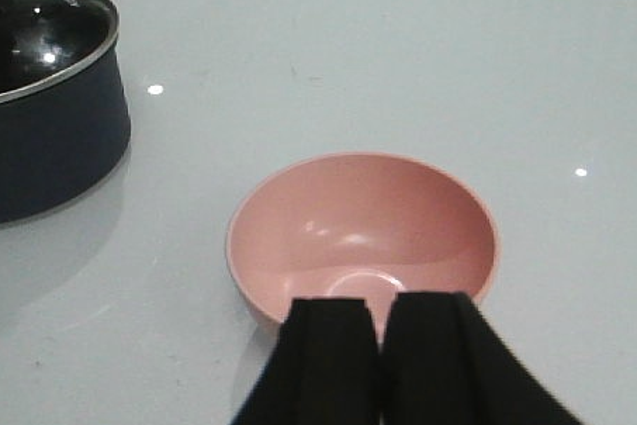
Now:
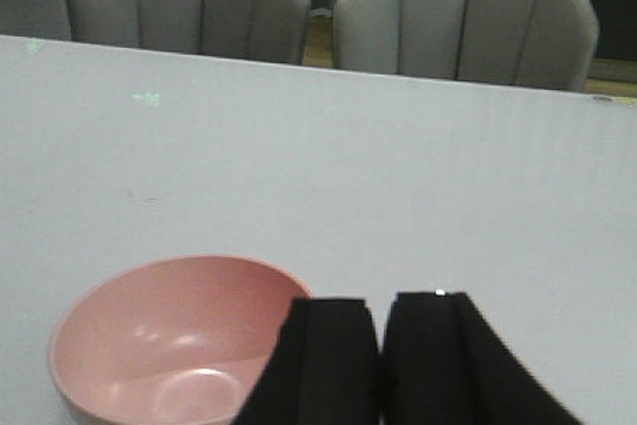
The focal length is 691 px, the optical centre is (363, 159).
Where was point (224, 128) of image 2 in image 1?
[385, 4]
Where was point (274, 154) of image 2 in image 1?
[438, 35]
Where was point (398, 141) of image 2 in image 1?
[575, 27]
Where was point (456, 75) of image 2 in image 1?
out of view
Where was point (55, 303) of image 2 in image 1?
[226, 183]
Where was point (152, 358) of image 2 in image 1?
[320, 253]
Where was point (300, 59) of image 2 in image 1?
out of view
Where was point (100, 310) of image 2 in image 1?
[273, 204]
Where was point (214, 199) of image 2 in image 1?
[376, 83]
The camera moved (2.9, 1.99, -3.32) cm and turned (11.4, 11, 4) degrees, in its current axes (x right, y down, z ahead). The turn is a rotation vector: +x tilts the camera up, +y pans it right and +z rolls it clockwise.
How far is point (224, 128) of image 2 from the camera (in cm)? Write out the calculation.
Same point in image 1: (385, 4)
Lens distortion: small
Without the rotation = (385, 4) rotated by (-11.4, -11, -4) degrees = (246, 147)
Disparity in x = 246 - 224 = 22 px
Pixels from centre = 246 - 363 = -117 px
Depth = (focal length × move right - pixels from centre × move ahead) / disparity = (691 × 2.9 - (-117) × (-3.32)) / 22 = (2003.9 - 388.44) / 22 = 1615.46 / 22 = 73.4 cm
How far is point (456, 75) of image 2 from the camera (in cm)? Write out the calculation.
Same point in image 1: out of view, so can't triangulate
Depth by eye ≈ 138.0 cm
